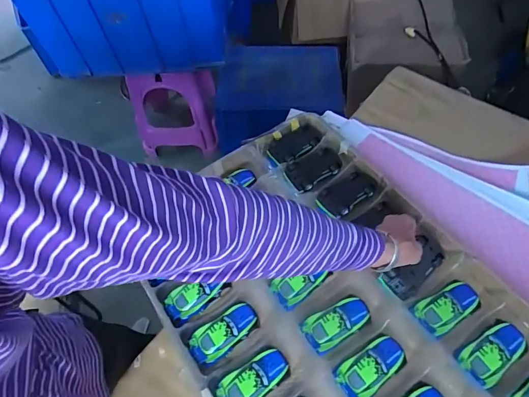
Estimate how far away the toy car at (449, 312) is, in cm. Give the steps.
Endpoints: (422, 325), (471, 286)
Real size: about 9.5 cm
Size in the image = sqrt((471 - 422)^2 + (325 - 286)^2) = 63 px
Focal length: about 370 px
Distance = focal length * real size / size in the image = 370 * 9.5 / 63 = 55.8 cm
